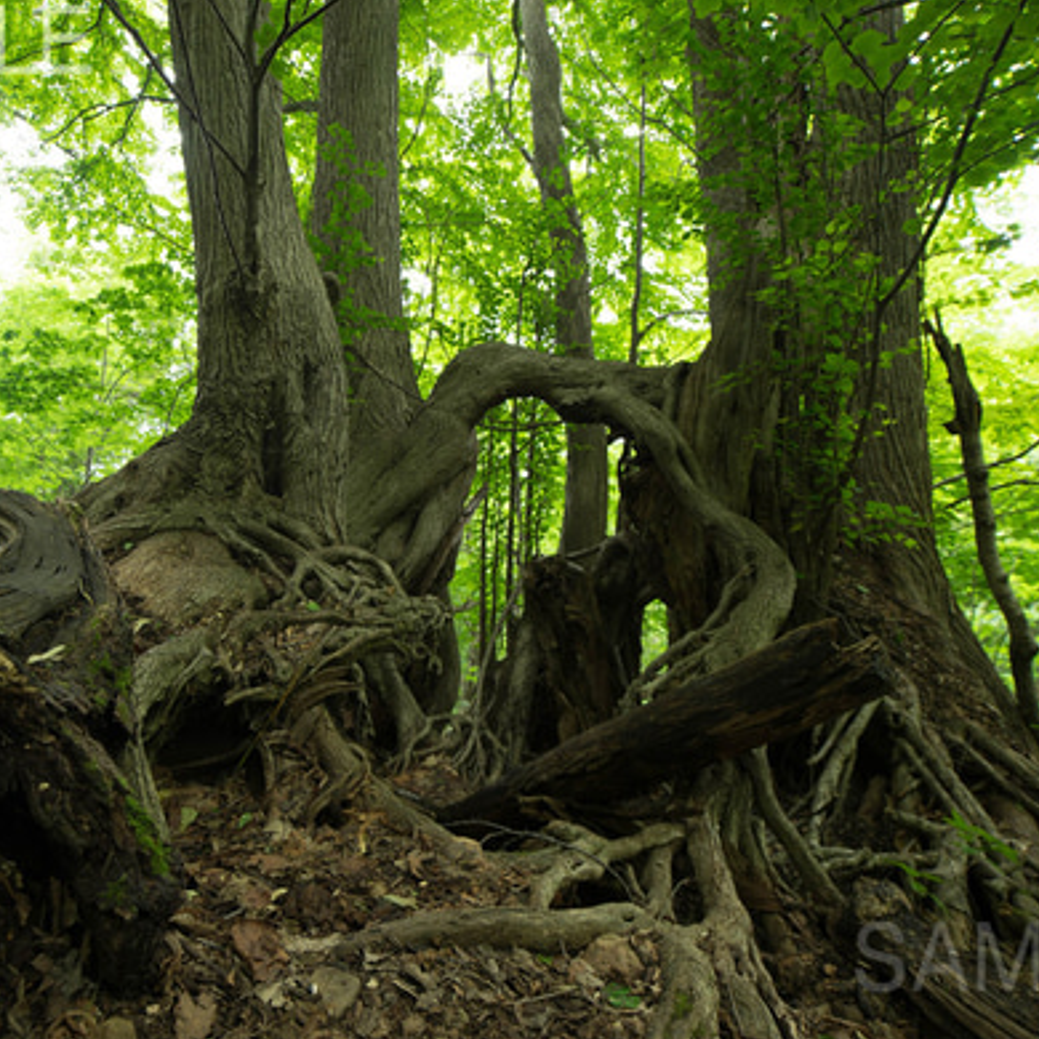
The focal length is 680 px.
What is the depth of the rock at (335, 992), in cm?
152.3
